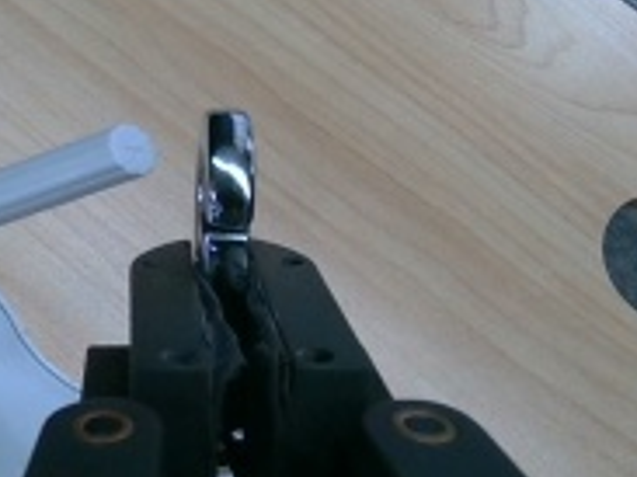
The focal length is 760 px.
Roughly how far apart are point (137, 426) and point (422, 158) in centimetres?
23.7

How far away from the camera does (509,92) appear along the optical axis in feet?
1.03

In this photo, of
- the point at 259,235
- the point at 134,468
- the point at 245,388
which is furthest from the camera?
the point at 259,235

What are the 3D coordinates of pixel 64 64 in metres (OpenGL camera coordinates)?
(-0.092, 0.064, -0.265)

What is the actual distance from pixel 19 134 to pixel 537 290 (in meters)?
0.19

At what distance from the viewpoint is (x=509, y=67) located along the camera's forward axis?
31.9 cm

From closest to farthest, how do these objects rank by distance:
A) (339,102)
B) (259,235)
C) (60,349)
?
(60,349) → (259,235) → (339,102)

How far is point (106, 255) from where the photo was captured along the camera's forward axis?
0.25 m

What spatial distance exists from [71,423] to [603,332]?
10.20 inches

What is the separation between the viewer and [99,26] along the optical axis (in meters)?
0.27

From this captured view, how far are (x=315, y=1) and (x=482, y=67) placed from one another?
0.07m

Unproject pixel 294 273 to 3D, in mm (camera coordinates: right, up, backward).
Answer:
(-4, -5, -105)

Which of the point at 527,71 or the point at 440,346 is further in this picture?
the point at 527,71

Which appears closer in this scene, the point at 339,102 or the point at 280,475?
the point at 280,475

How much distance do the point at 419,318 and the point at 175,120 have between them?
0.366 feet

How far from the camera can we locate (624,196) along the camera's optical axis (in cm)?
31.6

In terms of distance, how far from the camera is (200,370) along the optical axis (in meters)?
0.08

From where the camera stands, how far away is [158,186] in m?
0.26

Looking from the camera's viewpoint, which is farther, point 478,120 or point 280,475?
point 478,120

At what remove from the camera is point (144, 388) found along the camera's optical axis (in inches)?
3.04

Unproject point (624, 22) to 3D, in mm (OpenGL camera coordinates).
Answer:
(119, 87, -340)

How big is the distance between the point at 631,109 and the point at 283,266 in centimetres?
25.9

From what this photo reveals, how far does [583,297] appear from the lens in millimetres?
299
